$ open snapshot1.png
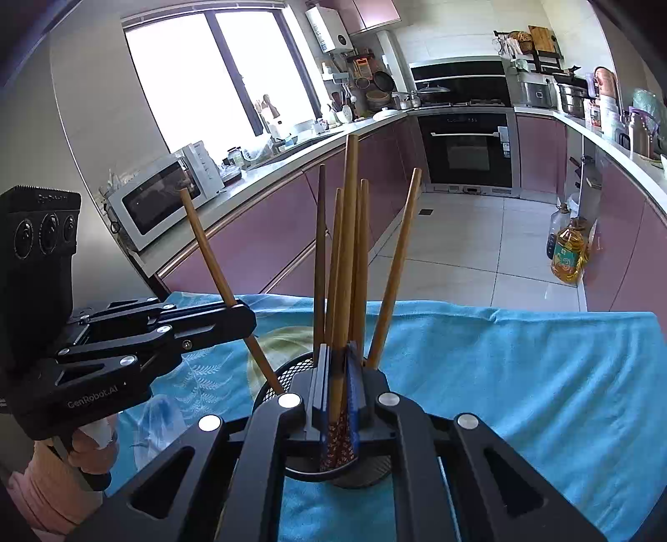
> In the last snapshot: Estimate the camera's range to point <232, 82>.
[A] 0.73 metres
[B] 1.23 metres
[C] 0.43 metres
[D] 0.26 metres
[B]
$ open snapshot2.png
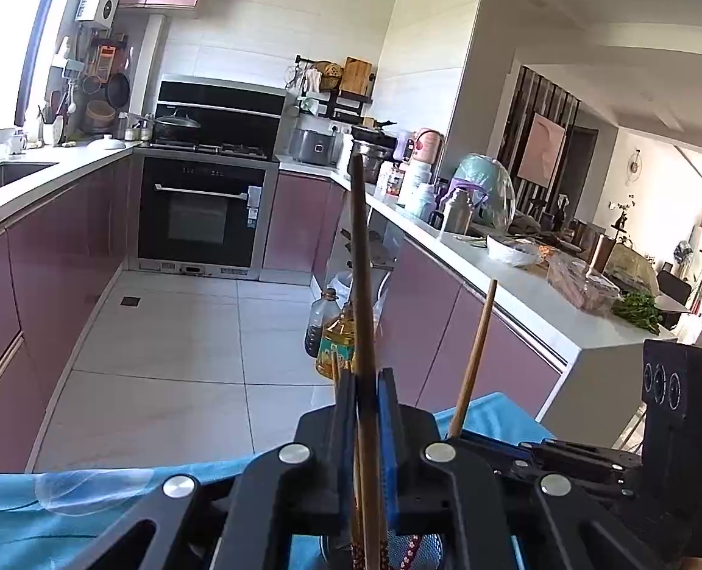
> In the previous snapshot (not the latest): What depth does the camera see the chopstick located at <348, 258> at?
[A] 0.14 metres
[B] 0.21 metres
[A]
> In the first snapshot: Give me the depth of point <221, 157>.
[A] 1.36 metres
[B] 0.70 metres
[A]
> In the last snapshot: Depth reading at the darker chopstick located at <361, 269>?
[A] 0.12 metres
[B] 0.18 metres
[A]
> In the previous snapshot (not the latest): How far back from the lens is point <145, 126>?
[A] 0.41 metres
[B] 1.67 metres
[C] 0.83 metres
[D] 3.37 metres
[C]
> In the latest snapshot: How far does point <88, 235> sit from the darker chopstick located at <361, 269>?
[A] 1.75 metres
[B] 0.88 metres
[A]
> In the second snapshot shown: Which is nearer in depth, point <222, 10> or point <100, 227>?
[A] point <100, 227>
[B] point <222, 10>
[A]
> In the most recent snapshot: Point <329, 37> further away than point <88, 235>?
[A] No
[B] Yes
[B]
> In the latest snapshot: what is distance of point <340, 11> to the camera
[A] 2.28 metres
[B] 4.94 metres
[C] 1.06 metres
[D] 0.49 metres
[A]
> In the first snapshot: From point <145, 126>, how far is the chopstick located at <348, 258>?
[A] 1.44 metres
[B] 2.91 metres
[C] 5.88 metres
[A]
